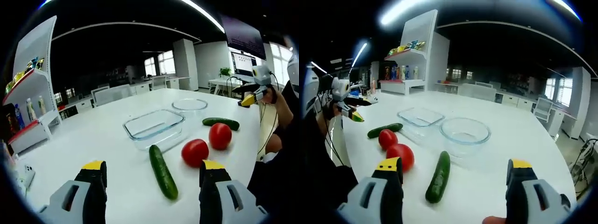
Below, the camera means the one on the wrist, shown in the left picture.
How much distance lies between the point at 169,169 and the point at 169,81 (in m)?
3.072

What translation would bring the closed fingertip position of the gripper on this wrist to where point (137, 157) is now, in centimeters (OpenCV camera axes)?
(-4.1, 7.5, 13.7)

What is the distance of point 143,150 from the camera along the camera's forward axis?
0.284m

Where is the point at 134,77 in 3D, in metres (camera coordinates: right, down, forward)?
(-0.776, -1.531, 3.914)

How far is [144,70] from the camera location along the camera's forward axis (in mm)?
4147

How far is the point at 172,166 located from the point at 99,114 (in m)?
0.680

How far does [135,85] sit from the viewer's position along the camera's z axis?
2.772 m

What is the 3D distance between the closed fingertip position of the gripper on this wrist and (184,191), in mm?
125

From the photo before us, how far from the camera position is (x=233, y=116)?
1.199ft

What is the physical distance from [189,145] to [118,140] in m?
0.261

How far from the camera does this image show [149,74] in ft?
14.952

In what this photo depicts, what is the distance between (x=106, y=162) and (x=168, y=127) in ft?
0.705

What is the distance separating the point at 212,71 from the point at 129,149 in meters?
4.981

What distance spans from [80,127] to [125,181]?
0.532 m

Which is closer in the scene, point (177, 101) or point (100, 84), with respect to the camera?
point (177, 101)

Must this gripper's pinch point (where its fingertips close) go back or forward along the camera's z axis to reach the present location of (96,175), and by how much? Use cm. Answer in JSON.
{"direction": "back", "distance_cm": 5.8}

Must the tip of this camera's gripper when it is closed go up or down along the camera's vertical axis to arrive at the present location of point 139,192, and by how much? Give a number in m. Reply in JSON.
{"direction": "down", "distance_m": 0.114}

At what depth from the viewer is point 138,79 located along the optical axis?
4.061 meters

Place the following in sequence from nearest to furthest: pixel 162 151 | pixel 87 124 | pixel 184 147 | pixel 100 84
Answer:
pixel 184 147
pixel 162 151
pixel 87 124
pixel 100 84

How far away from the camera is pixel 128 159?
0.255 meters

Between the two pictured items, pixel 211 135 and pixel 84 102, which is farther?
pixel 84 102

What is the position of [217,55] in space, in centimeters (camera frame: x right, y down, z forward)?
(295.3, -264.6, 316.4)

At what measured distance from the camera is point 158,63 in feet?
15.639

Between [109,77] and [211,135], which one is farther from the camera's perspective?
[109,77]

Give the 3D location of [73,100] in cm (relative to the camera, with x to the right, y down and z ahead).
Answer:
(-278.8, -45.8, 260.8)

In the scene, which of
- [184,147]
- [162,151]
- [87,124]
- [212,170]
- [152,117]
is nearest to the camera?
[212,170]

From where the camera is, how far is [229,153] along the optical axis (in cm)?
19.8
